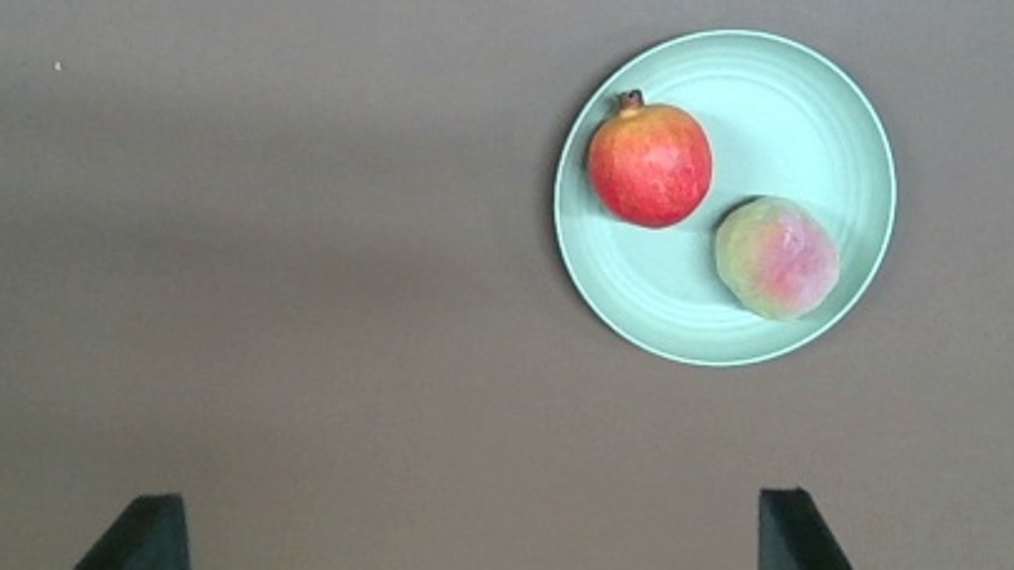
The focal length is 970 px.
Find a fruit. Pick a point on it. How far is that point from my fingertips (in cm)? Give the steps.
Where the fingertips would meet: at (474, 508), depth ~ 16.4 cm
Fruit: at (650, 146), depth ~ 57.5 cm
Ahead = object depth - fingertip depth = 57.5 - 16.4 = 41.1 cm
Right of the fingertips ~ 7.8 cm
Down from the fingertips ~ -6.6 cm
Straight-line distance = sqrt(ahead**2 + right**2 + down**2) = sqrt(41.1**2 + 7.8**2 + (-6.6)**2) = 42.4 cm
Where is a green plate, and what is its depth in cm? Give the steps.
Position in the image: (795, 133)
Opposite edges: (555, 197), (895, 197)
Size in the image = 895 - 555 = 340 px
True size ~ 22.6 cm
Distance = focal length * true size / size in the image = 970 * 22.6 / 340 = 64.5 cm
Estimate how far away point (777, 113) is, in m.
0.643
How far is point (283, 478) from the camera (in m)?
0.681
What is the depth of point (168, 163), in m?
0.646
